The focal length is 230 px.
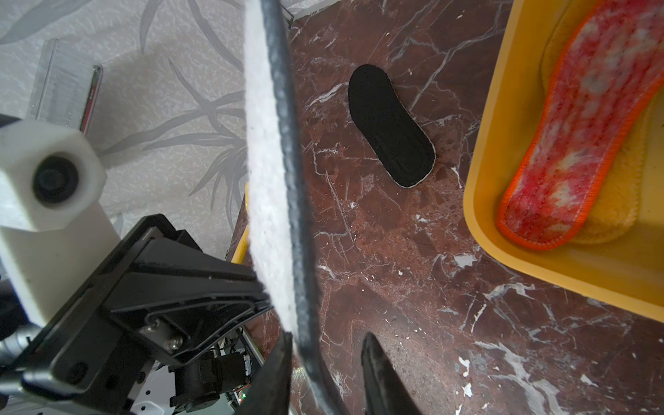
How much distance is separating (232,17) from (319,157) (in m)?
0.436

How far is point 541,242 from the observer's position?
0.203m

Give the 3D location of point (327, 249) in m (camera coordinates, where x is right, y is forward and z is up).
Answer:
(0.006, 0.404, -0.066)

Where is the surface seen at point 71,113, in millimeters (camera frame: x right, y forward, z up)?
(-484, 446, 171)

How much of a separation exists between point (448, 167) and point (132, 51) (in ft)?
2.116

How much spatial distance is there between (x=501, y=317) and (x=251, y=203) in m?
0.267

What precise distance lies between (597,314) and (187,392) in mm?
538

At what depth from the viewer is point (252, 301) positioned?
5.06 inches

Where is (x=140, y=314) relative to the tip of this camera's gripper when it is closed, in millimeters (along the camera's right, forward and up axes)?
(-93, 22, 1)

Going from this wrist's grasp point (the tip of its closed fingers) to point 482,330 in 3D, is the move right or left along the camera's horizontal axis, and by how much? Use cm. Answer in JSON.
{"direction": "right", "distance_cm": 16.3}

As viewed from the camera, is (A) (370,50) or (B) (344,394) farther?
(A) (370,50)

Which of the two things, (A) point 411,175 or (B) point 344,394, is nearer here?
(A) point 411,175

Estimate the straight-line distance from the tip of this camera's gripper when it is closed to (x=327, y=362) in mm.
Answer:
324

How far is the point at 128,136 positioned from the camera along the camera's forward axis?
0.525 metres

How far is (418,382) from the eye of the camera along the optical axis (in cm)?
27.4

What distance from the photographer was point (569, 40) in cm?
21.0

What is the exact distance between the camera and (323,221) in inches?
16.56

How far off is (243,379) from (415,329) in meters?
0.389

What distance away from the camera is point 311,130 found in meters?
0.483

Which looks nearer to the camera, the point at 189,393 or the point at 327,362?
the point at 327,362

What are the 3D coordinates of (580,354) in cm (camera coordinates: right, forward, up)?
(21.3, 19.3, -11.2)

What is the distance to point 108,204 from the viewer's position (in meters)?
0.535

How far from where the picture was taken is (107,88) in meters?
0.481

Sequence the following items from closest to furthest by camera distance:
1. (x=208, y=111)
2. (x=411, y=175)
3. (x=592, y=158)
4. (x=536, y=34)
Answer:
(x=592, y=158), (x=536, y=34), (x=411, y=175), (x=208, y=111)

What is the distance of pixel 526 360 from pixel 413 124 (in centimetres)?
26.6

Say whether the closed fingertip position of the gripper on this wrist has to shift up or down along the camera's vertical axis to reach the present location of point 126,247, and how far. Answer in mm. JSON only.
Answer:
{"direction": "up", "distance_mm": 28}

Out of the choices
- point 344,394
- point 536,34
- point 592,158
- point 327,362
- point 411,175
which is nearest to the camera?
point 592,158
